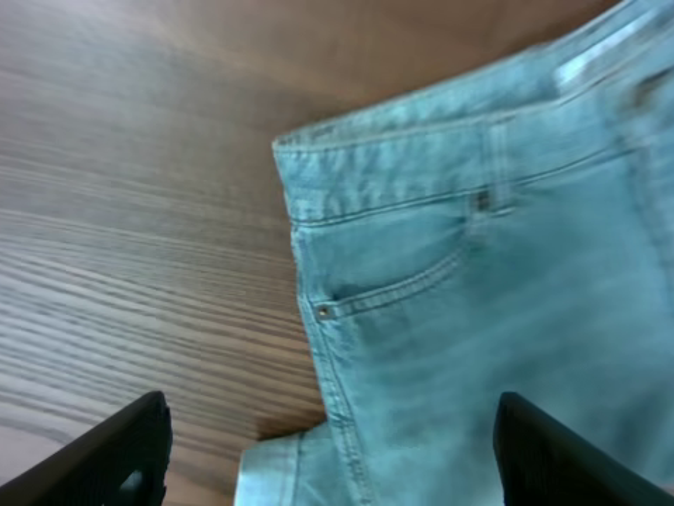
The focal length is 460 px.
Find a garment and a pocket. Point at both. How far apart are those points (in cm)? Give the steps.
Garment: pixel (537, 210), depth ~ 26.2 cm
Pocket: pixel (374, 257), depth ~ 26.2 cm
Difference in the image plane ~ 9.8 cm
Depth difference = 26.2 - 26.2 = 0.0 cm
Total distance = sqrt(difference in the image plane**2 + depth difference**2) = sqrt(9.8**2 + 0.0**2) = 9.8 cm
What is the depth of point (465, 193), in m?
0.254
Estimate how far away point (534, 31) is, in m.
0.236
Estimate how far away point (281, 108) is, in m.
0.235
